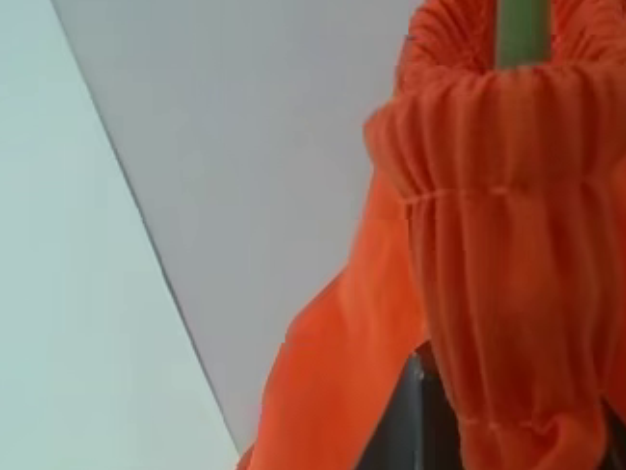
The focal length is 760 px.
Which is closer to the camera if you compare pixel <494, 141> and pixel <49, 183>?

pixel <494, 141>

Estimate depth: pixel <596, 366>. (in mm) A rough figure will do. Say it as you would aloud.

sixty-three millimetres

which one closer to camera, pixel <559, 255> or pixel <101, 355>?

pixel <559, 255>

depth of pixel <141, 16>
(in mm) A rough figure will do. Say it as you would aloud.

three hundred seventy millimetres

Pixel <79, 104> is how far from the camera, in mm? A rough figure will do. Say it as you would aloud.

three hundred ninety millimetres

